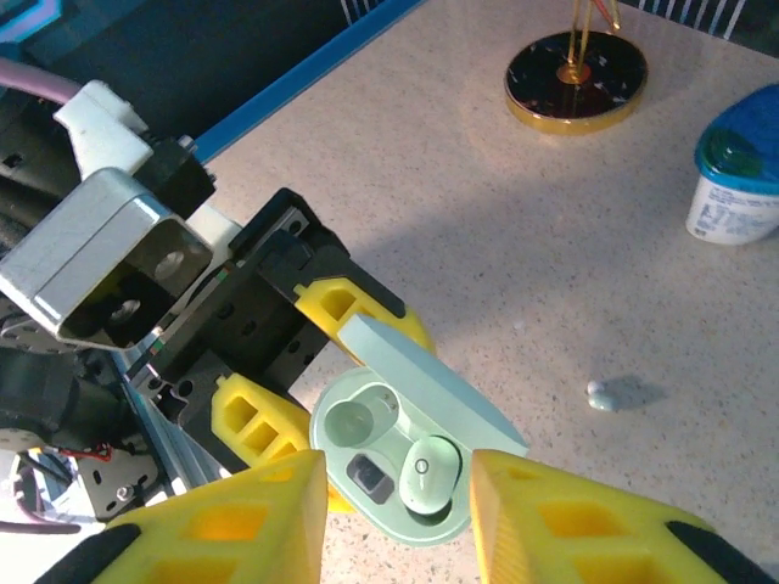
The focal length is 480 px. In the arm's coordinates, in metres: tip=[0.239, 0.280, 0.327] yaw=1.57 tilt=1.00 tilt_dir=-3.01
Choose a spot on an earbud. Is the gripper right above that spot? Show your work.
Earbud: at (431, 469)
Spot straight below the gripper: (433, 503)
Gap right in the image: about 0.000 m
Gap up in the image: about 0.008 m
Image right, in the arm's axes = (cos(yaw), sin(yaw)) = (cos(1.57), sin(1.57)) = (0.001, 1.000)
Image up, in the arm's axes = (-sin(yaw), cos(yaw)) = (-1.000, 0.001)
Move = gap right * image right + gap up * image up = 0.000 * (0.001, 1.000) + 0.008 * (-1.000, 0.001) = (-0.008, 0.000) m
New position = tip + move = (0.239, 0.280) + (-0.008, 0.000) = (0.231, 0.280) m
Distance to move = sqrt((-0.008)^2 + 0.000^2) = 0.008 m
Lined up (within 0.02 m)? 0.008 < 0.02, so yes
